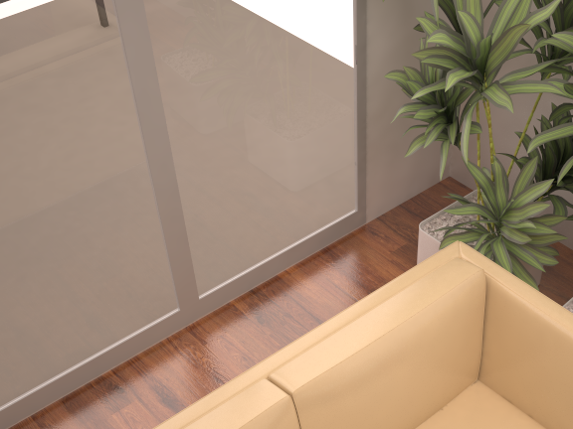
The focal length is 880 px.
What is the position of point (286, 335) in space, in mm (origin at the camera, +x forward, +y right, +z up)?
(3786, -3, -522)

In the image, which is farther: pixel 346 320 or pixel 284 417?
pixel 346 320

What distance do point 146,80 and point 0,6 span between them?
574 millimetres

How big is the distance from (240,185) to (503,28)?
1.26 metres

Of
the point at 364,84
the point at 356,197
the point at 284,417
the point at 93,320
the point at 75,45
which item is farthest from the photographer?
the point at 356,197

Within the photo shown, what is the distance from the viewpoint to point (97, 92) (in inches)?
120

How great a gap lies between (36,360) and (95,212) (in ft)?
2.13

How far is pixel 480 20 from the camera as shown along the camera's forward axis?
285 cm

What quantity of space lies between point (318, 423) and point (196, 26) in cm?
147

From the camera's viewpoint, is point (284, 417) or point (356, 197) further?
point (356, 197)

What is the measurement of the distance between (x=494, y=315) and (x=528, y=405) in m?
0.33

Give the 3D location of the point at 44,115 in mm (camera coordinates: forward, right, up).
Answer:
(2961, -781, 312)

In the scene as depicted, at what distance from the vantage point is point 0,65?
2.79m

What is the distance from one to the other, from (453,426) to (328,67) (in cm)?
159

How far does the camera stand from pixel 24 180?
9.90 feet

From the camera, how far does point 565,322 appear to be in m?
2.65

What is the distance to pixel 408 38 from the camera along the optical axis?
3928 mm

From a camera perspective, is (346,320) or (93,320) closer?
(346,320)

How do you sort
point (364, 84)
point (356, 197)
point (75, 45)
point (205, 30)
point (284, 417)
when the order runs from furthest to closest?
point (356, 197) → point (364, 84) → point (205, 30) → point (75, 45) → point (284, 417)

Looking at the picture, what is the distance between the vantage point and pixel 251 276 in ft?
13.0

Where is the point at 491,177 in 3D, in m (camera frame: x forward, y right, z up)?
(3.52, 0.82, 0.15)

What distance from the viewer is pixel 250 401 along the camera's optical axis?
2438 millimetres

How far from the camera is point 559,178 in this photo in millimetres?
2938
